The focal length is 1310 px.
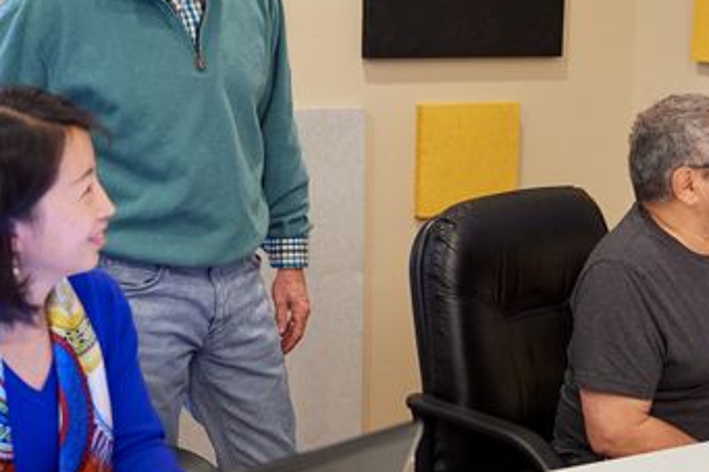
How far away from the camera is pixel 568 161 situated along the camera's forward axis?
375 centimetres

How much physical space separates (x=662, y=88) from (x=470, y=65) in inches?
22.7

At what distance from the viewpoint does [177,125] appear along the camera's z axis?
2255mm

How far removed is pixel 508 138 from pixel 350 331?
27.0 inches

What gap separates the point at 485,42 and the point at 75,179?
6.91 feet

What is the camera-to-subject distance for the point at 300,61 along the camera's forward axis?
335cm

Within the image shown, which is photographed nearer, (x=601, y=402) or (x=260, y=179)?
(x=601, y=402)

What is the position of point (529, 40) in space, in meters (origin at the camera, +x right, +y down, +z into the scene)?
(0.48, -0.54, 3.58)

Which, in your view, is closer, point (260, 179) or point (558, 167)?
point (260, 179)

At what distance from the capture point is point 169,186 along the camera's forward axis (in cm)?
224

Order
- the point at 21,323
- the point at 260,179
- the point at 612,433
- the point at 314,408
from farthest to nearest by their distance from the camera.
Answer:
the point at 314,408
the point at 260,179
the point at 612,433
the point at 21,323

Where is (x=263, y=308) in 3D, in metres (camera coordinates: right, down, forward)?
(-0.16, 0.13, 2.42)

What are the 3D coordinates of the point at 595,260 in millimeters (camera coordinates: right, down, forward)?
(407, 43, 2189)

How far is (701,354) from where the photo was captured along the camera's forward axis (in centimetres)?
214

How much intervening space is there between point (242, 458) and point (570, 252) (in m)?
0.71

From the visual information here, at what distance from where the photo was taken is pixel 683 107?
2.20m

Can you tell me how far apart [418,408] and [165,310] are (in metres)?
0.47

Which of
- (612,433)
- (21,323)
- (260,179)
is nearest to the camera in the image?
(21,323)

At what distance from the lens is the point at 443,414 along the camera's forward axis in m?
2.28

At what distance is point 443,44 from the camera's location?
3466 mm

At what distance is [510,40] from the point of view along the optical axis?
11.7 feet

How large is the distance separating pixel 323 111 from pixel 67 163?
181 centimetres

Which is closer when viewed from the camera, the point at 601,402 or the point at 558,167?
the point at 601,402
